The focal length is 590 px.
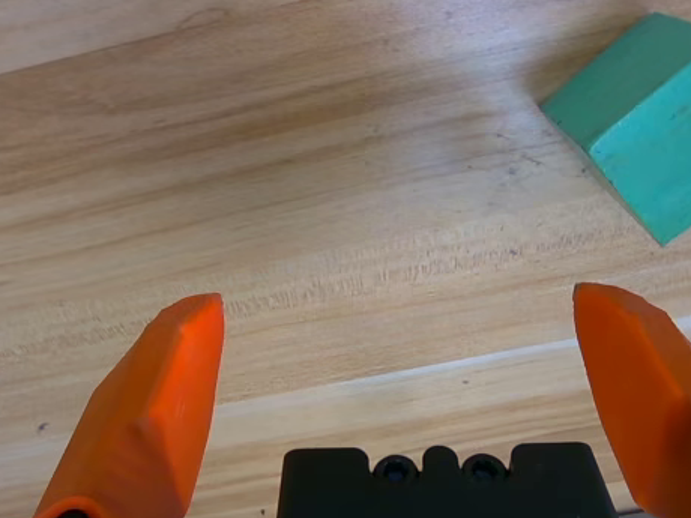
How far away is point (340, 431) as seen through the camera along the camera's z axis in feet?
0.826

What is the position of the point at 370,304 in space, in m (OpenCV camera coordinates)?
(0.009, 0.017, 0.220)

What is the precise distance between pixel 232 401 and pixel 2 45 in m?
0.148

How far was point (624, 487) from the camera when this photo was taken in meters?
0.270

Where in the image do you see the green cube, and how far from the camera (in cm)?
[669, 123], 14.5 cm

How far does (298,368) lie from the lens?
0.234m

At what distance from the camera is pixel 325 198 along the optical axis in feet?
0.651

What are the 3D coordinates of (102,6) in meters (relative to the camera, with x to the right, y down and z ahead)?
(-0.068, -0.071, 0.169)

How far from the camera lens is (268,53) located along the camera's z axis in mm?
176

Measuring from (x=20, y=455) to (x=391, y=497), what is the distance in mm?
243

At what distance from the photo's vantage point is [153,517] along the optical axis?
0.318 ft

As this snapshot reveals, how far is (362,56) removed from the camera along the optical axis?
0.176 m

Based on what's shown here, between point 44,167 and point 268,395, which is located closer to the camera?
point 44,167

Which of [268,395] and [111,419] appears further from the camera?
[268,395]

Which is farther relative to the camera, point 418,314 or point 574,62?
point 418,314

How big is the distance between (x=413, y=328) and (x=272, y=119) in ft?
0.308

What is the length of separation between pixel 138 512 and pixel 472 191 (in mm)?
144

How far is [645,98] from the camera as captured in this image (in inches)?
5.61
